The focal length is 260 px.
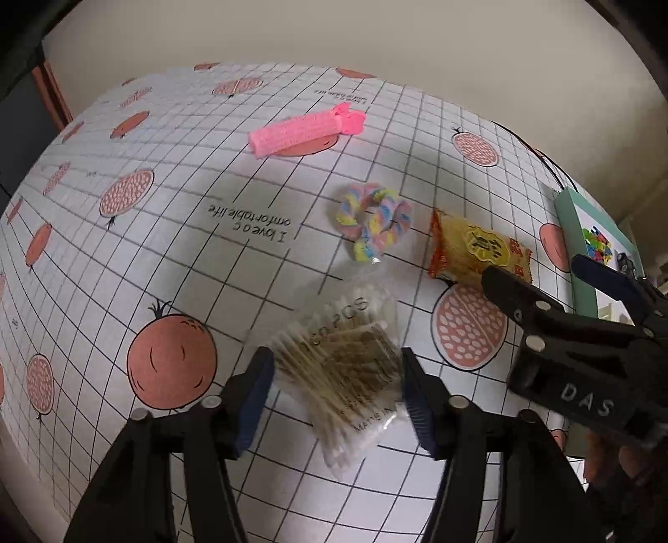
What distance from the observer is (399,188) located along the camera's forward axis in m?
0.190

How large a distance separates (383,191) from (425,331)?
0.298 ft

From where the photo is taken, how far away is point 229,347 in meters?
0.136

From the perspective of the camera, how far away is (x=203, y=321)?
0.459 feet

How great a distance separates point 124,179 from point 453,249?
0.304 m

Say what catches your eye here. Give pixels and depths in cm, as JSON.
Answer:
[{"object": "cotton swab bag", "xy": [342, 364], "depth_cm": 10.9}, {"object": "counter", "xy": [188, 251], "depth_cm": 15.6}]

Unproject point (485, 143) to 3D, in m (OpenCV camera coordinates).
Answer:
(0.190, -0.178, 0.241)

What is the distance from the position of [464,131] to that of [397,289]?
0.797 ft

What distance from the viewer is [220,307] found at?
0.473 feet

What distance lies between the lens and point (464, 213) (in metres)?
0.187

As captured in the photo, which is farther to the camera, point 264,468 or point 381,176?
point 381,176

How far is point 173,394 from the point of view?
12.1 cm

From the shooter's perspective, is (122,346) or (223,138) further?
(223,138)

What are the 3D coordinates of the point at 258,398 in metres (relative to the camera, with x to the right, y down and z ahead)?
(-0.027, 0.040, 0.085)

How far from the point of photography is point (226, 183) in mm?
181

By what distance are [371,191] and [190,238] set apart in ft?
0.420

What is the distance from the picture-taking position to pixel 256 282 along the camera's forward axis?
0.152 metres

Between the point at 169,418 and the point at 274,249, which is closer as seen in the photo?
the point at 169,418
